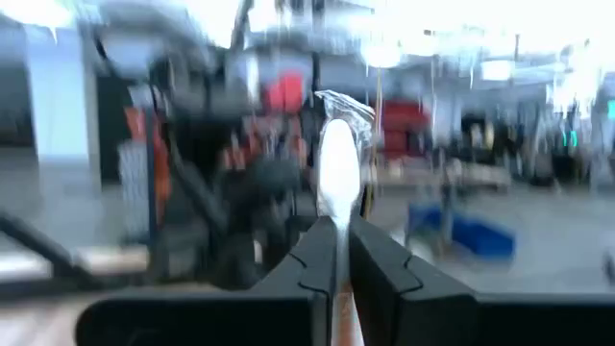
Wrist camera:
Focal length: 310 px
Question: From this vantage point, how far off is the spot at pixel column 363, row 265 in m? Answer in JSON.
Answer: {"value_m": 0.08}

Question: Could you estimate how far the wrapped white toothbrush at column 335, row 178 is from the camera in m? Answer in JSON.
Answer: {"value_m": 0.11}

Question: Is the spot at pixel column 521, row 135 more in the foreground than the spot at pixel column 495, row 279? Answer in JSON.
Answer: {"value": false}

